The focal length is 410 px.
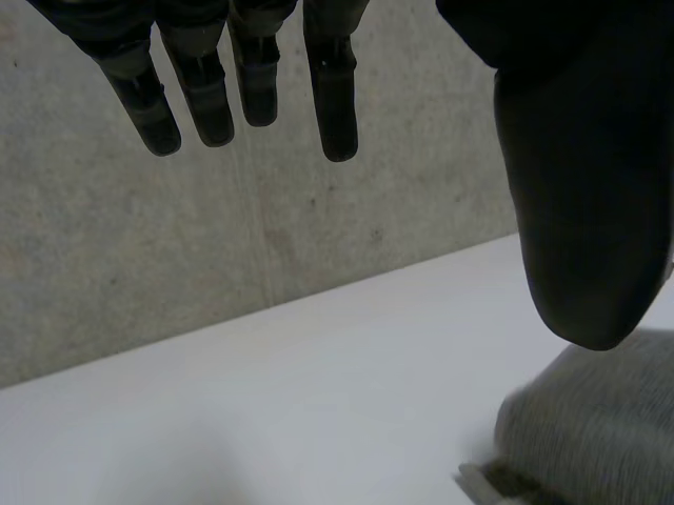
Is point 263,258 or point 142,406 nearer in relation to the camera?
point 142,406

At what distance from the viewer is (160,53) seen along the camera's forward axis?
1.782 feet

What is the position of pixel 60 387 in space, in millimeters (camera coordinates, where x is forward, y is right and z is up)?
(502, -340, -162)

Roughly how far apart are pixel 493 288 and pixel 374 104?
0.36 m

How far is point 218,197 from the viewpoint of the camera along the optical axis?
1.989 feet

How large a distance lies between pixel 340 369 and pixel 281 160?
0.34 meters

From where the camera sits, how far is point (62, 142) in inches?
19.98

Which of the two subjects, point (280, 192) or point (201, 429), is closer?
point (201, 429)

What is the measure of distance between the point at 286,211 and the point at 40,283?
1.127 feet

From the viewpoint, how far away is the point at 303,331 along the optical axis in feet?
1.89

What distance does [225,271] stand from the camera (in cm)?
62.7

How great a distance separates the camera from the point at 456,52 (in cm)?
77.2

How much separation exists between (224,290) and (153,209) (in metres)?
0.16

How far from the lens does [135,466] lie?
37.7 centimetres

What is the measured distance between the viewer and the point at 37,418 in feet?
1.48

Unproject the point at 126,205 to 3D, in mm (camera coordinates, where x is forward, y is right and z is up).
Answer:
(551, -283, 68)
